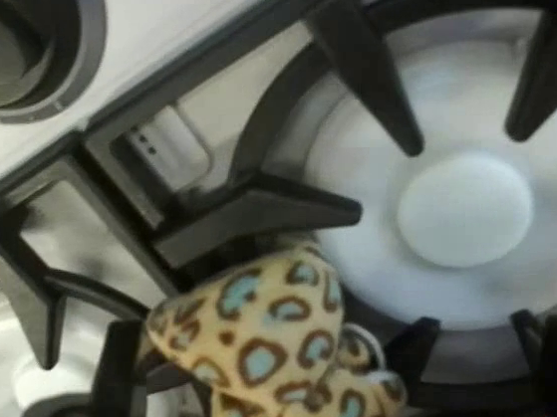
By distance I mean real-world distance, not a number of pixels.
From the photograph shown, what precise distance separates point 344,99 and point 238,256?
0.05 meters

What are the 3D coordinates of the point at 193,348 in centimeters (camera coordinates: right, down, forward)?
(-2.0, 3.3, 16.6)

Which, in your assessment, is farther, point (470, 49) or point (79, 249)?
point (79, 249)

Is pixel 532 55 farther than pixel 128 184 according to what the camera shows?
No

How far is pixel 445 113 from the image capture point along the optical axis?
16.4 cm

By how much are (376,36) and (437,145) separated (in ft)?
0.10

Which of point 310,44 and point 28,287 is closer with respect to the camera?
point 310,44

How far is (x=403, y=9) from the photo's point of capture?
0.15 metres

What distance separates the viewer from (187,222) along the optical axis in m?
0.18

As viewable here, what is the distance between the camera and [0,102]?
17.0 centimetres

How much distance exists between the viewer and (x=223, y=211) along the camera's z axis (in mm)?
175

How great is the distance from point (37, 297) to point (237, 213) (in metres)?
0.06

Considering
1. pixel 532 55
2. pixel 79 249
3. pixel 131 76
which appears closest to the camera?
pixel 532 55

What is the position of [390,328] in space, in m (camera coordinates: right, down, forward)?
(0.030, 0.032, 0.196)

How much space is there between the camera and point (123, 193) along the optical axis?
0.19m

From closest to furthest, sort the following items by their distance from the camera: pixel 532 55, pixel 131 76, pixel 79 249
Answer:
pixel 532 55
pixel 131 76
pixel 79 249

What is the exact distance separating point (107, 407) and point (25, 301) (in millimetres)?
87

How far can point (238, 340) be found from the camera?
161mm

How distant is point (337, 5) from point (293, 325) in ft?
0.22

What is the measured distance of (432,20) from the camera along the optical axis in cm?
15.6

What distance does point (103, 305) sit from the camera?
19.7 cm

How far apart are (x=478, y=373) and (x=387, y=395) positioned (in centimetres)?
3.8

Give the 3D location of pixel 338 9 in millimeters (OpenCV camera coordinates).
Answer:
(12, -40, 152)
